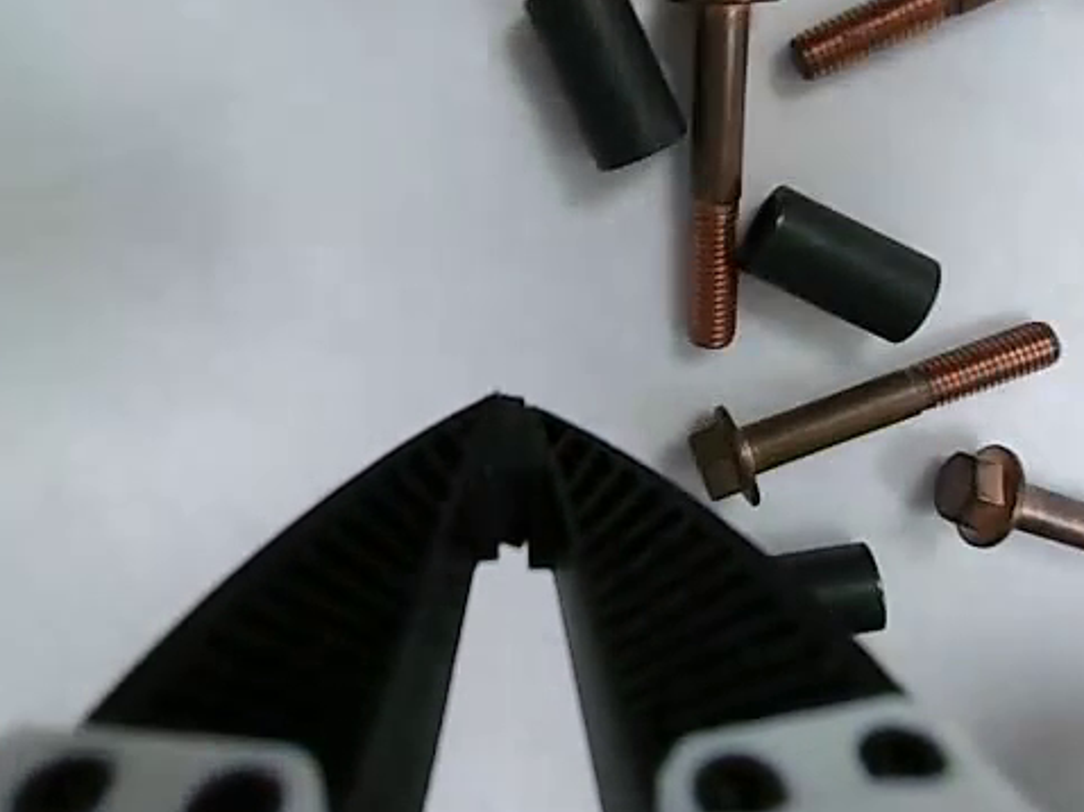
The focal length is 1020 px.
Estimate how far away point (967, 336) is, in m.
0.208
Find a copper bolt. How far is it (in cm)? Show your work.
Position in the image: (731, 454)
Edges: (701, 472), (1013, 327)
Size in the image = √((1013 − 701)² + (472 − 327)²) = 344 px
Real size ≈ 6.9 cm
Distance from the camera = focal length × real size ÷ size in the image = 1020 × 6.9 ÷ 344 = 20.5 cm
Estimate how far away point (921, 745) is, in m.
0.078
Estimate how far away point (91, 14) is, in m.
0.196
